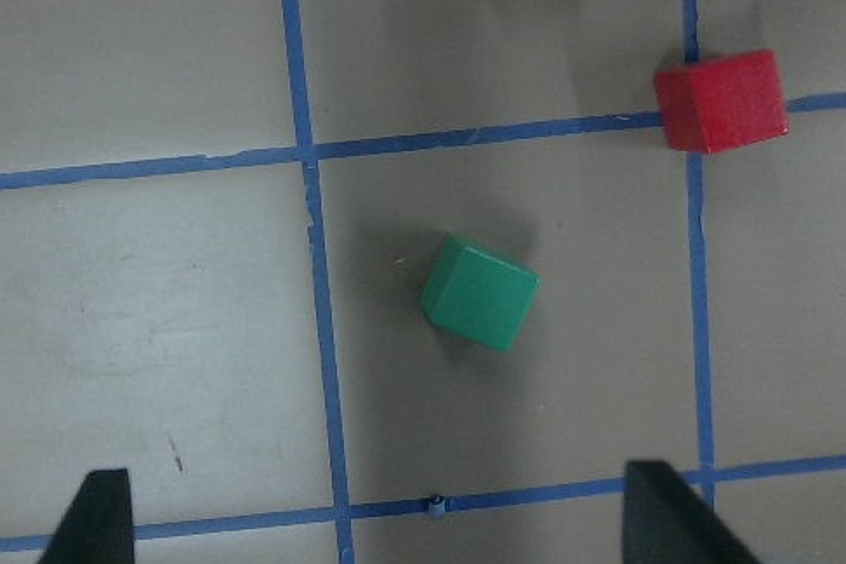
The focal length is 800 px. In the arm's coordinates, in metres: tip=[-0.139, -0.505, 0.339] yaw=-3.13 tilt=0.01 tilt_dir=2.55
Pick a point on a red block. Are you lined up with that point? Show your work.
Red block: at (723, 104)
Going straight down, the gripper lands at: (324, 224)
Gap right in the picture ≈ 0.225 m
Gap up in the picture ≈ 0.071 m
Picture right, in the arm's axes = (cos(yaw), sin(yaw)) = (cos(-3.13), sin(-3.13)) = (-1.000, -0.012)
Picture up, in the arm's axes = (-sin(yaw), cos(yaw)) = (0.012, -1.000)
Move = gap right × picture right + gap up × picture up = 0.225 × (-1.000, -0.012) + 0.071 × (0.012, -1.000) = (-0.224, -0.074) m
Target = tip + move = (-0.139, -0.505) + (-0.224, -0.074) = (-0.363, -0.579) m
Length of the move = √((-0.224)² + (-0.074)²) = 0.236 m
Lined up (within 0.02 m)? 0.236 ≥ 0.02, so no
